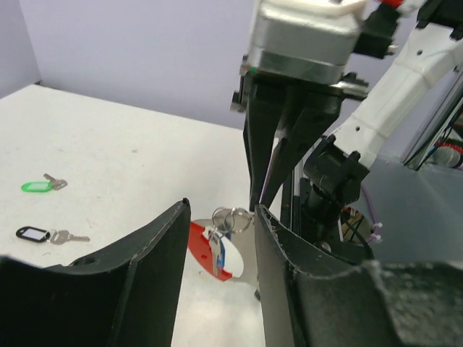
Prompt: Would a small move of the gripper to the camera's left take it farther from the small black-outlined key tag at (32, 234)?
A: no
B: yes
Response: A: no

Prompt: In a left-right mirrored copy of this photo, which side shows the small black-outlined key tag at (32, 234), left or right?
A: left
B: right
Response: B: right

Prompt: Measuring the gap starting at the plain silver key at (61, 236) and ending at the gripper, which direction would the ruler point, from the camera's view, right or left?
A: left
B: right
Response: B: right

